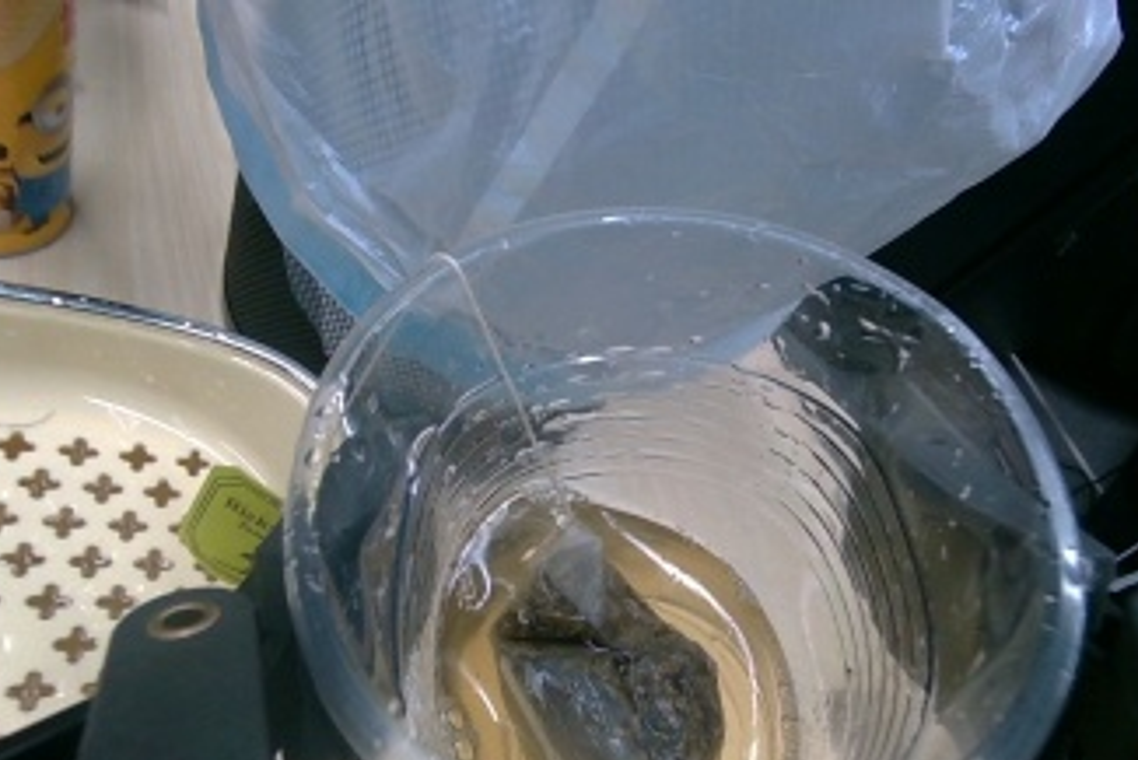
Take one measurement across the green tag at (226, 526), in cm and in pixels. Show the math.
Real size ≈ 2.5 cm
Edge pixels: (201, 569), (253, 481)
Size in pixels = √((253 − 201)² + (569 − 481)²) = 102 px
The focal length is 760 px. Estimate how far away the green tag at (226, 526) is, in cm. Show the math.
Depth = focal length × real size ÷ size in pixels = 760 × 2.5 ÷ 102 = 18.6 cm
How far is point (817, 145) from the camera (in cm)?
17.2
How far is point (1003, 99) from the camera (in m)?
0.176
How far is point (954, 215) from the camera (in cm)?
155.6
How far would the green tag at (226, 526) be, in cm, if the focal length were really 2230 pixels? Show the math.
Depth = focal length × real size ÷ size in pixels = 2230 × 2.5 ÷ 102 = 54.7 cm
